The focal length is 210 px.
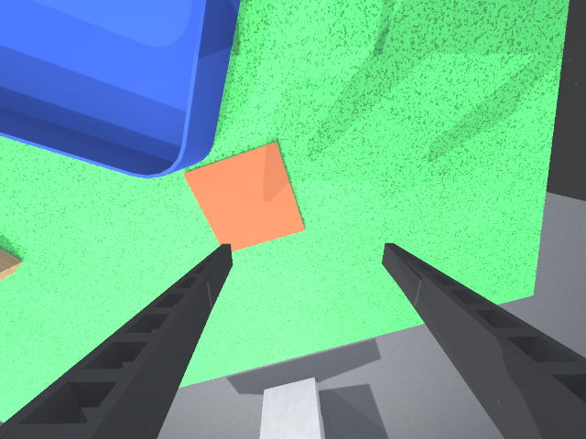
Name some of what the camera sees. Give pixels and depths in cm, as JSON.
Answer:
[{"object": "tile", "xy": [247, 198], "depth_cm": 17.8}]

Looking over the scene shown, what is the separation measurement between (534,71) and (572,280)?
1.922 metres

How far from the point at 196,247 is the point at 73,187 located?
107 mm

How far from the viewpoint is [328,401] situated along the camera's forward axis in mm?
1695

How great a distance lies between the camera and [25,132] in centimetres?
12.4

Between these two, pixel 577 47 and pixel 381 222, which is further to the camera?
pixel 577 47

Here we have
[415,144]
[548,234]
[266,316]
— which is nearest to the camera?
[415,144]

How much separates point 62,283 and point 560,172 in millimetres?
717

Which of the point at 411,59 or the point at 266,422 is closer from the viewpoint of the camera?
the point at 411,59

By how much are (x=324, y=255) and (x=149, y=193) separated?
0.165 meters

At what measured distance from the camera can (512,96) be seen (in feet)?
0.511

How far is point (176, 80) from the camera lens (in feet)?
0.474

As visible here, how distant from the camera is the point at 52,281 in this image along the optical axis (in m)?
0.211

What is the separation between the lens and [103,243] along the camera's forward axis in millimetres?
196

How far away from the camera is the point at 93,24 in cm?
13.2

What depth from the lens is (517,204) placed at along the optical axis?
0.622 feet

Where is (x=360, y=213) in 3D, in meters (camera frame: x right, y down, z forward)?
(0.060, -0.005, 0.190)

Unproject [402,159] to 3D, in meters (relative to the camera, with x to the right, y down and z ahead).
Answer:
(0.089, -0.049, 0.172)
